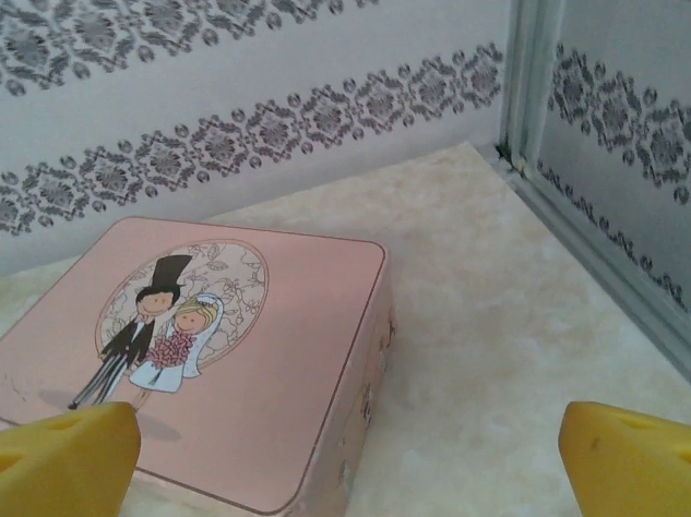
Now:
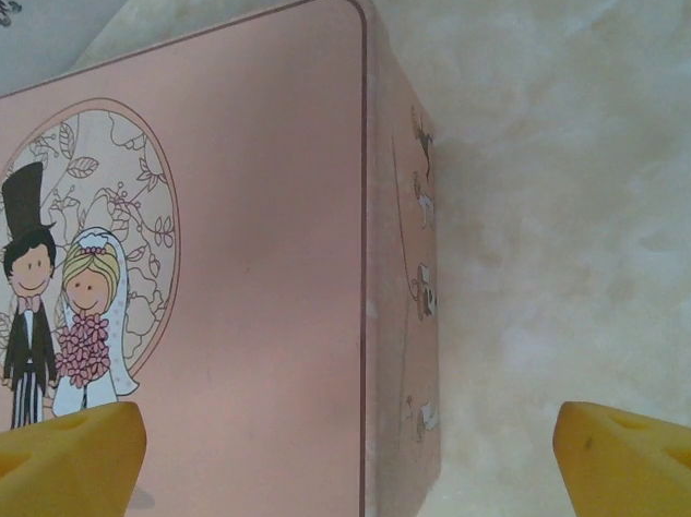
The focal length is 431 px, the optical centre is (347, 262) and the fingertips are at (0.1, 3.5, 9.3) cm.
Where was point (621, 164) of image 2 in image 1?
[489, 375]
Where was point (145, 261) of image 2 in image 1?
[235, 316]
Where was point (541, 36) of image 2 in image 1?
[464, 304]
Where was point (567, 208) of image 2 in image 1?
[457, 390]
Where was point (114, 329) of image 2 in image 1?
[198, 343]
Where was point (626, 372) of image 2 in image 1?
[470, 491]
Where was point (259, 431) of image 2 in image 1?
[267, 410]
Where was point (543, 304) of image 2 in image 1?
[431, 440]
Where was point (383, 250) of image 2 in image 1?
[362, 345]
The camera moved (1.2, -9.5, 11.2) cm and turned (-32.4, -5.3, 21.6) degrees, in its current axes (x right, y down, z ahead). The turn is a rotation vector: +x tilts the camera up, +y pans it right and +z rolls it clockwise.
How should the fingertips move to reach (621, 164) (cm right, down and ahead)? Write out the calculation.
Same point in image 1: (489, 375)
Lens distortion: small
With the camera's turn undone = (489, 375) rotated by (32.4, 5.3, -21.6) degrees = (529, 54)
Shift in y = 54 - 164 = -110 px
Pixels from centre = 54 - 262 = -208 px
Depth = (focal length * move down - pixels from centre * move ahead) / shift = (431 * (-9.5) - (-208) * 11.2) / (-110) = (-4094.5 - (-2329.6)) / (-110) = -1764.9 / (-110) = 16.0 cm
Right of the camera = (x - centre x) * depth / focal length = (621 - 347) * 16.0 / 431 = 10.2 cm
Down from the camera = (y - centre y) * depth / focal length = (164 - 262) * 16.0 / 431 = -3.6 cm
From the fingertips = (right, down, depth) - fingertips = (10.2, -3.6, 16.0) - (0.1, 3.5, 9.3) = (10.1, -7.1, 6.7) cm
Between the fingers? no
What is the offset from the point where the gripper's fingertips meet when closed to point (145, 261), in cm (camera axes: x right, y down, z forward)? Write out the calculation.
Same point in image 1: (235, 316)
Lens distortion: small
With the camera's turn undone = (235, 316) rotated by (32.4, 5.3, -21.6) degrees = (252, 101)
Shift in y = 101 - 261 = -160 px
Pixels from centre = 101 - 262 = -161 px
Depth = (focal length * move down - pixels from centre * move ahead) / shift = (431 * (-9.5) - (-161) * 11.2) / (-160) = (-4094.5 - (-1803.2)) / (-160) = -2291.3 / (-160) = 14.3 cm
Right of the camera = (x - centre x) * depth / focal length = (145 - 347) * 14.3 / 431 = -6.7 cm
Down from the camera = (y - centre y) * depth / focal length = (261 - 262) * 14.3 / 431 = 0.0 cm
From the fingertips = (right, down, depth) - fingertips = (-6.7, 0.0, 14.3) - (0.1, 3.5, 9.3) = (-6.8, -3.5, 5.0) cm
Between the fingers? no
